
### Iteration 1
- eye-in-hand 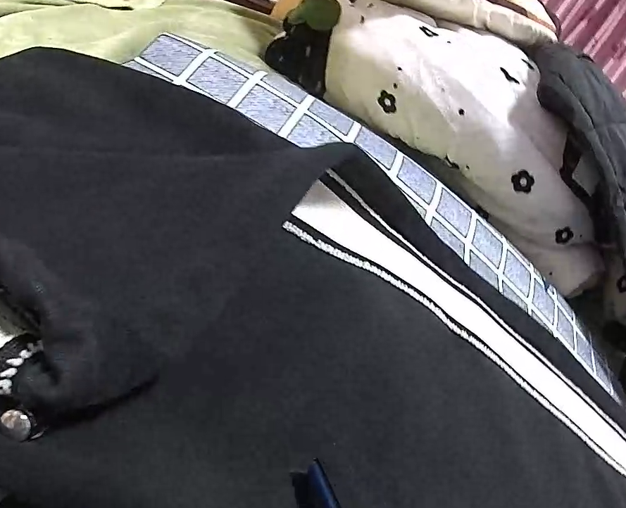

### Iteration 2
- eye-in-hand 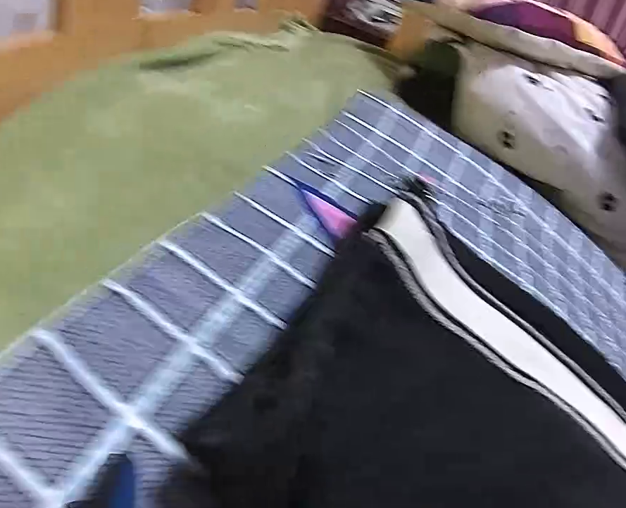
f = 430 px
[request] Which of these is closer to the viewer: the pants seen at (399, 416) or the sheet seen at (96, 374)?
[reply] sheet
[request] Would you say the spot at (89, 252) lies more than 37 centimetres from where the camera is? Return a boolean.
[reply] False
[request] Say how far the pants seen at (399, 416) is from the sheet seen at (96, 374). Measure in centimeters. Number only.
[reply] 11.1
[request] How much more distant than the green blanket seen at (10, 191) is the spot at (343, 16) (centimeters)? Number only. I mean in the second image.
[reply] 150.9
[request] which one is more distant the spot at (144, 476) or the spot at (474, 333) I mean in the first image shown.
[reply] spot at (474, 333)
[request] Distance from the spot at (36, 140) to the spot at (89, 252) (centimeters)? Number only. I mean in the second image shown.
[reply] 10.9
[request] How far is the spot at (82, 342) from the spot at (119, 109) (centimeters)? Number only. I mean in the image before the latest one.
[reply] 14.9
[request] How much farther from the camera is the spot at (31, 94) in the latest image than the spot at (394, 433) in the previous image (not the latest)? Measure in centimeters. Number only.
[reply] 9.9
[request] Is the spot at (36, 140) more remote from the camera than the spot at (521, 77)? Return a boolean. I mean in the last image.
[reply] False
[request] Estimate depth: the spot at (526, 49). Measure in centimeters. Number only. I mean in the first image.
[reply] 52.9
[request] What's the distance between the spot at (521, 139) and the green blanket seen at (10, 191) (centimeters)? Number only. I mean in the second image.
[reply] 59.7
